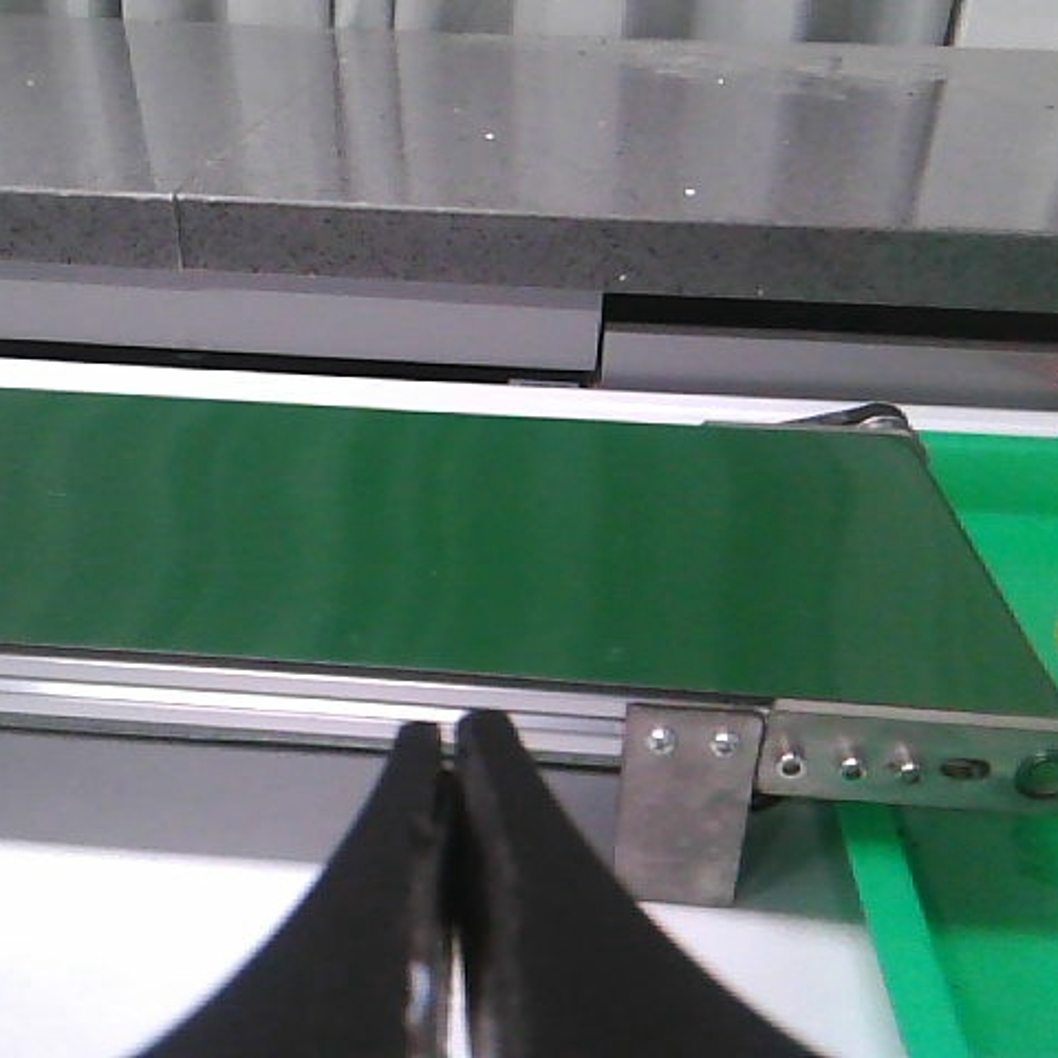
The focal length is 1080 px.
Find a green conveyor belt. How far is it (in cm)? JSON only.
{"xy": [322, 530], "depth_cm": 33.8}
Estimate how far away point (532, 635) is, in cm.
29.4
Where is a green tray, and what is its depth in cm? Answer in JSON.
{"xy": [1015, 926], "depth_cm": 29.8}
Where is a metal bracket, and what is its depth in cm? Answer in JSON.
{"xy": [695, 803], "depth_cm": 28.8}
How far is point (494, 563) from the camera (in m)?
0.324
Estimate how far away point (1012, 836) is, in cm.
32.6
